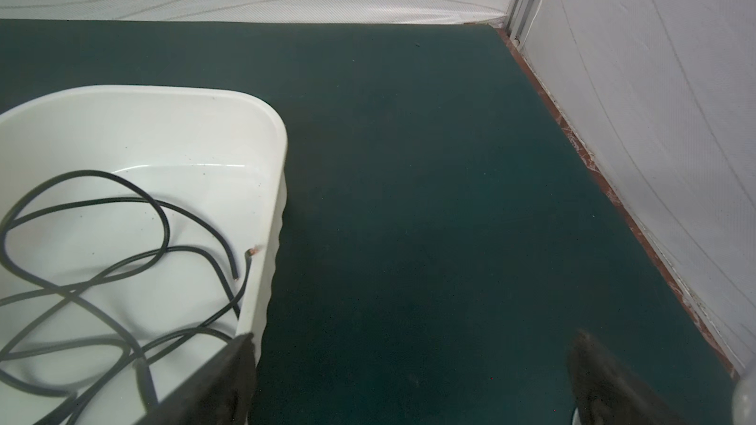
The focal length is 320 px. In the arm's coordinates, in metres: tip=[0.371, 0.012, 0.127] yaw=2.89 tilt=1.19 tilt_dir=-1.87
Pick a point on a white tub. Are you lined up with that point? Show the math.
White tub: pixel (197, 145)
Spot straight below the gripper: (380, 411)
Offset right in the image ≈ -0.160 m
Offset up in the image ≈ 0.157 m
Image right, in the arm's axes = (cos(yaw), sin(yaw)) = (cos(2.89), sin(2.89)) = (-0.969, 0.249)
Image up, in the arm's axes = (-sin(yaw), cos(yaw)) = (-0.249, -0.969)
Move = offset right × image right + offset up × image up = -0.160 × (-0.969, 0.249) + 0.157 × (-0.249, -0.969) = (0.116, -0.192) m
Goal = tip + move = (0.371, 0.012) + (0.116, -0.192) = (0.487, -0.180) m
Length of the move = √(0.116² + (-0.192)²) = 0.224 m
Lined up (within 0.02 m)? 0.224 ≥ 0.02, so no
